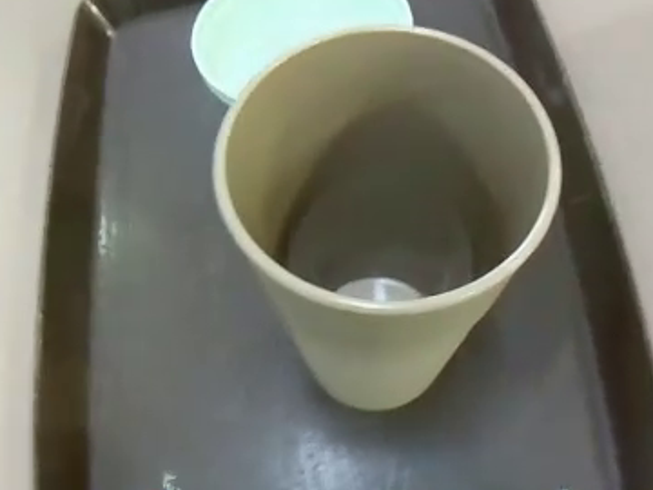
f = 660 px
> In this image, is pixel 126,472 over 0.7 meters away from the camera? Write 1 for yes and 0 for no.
0
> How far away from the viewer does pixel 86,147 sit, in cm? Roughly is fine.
37 centimeters.
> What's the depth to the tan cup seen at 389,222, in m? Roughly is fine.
0.28 meters.
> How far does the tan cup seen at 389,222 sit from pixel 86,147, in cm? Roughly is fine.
20 centimeters.
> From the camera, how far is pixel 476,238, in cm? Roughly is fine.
24 centimeters.
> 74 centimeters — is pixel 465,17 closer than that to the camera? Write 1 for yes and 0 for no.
1
